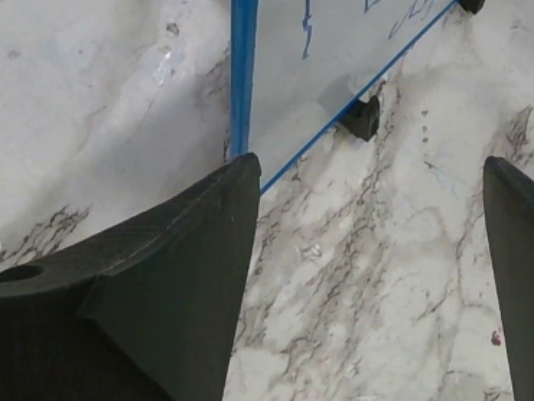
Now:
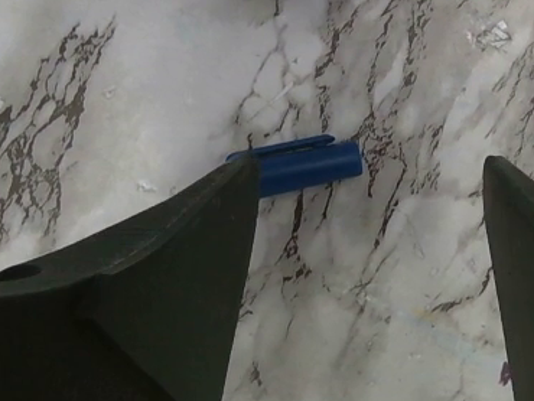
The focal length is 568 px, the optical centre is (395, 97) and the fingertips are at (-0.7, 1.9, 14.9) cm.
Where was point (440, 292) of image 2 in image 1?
out of view
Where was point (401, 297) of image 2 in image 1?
out of view
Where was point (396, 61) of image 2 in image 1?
[252, 258]
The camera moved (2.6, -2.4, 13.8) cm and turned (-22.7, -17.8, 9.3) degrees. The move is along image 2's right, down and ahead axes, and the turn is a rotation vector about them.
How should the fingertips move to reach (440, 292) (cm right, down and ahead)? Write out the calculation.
Match in image 1: out of view, so can't triangulate
Depth by eye ≈ 18.6 cm
Right of the camera = (x - centre x) * depth / focal length = (440 - 395) * 18.6 / 568 = 1.5 cm
Down from the camera = (y - centre y) * depth / focal length = (292 - 97) * 18.6 / 568 = 6.4 cm
From the fingertips = (right, down, depth) - fingertips = (1.5, 6.4, 18.6) - (-0.7, 1.9, 14.9) = (2.2, 4.5, 3.7) cm
Between the fingers? no
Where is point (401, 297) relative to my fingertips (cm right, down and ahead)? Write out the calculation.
Match in image 1: out of view, so can't triangulate
Depth by eye ≈ 18.4 cm
Right of the camera = (x - centre x) * depth / focal length = (401 - 395) * 18.4 / 568 = 0.2 cm
Down from the camera = (y - centre y) * depth / focal length = (297 - 97) * 18.4 / 568 = 6.5 cm
From the fingertips = (right, down, depth) - fingertips = (0.2, 6.5, 18.4) - (-0.7, 1.9, 14.9) = (0.9, 4.6, 3.5) cm
Between the fingers? no
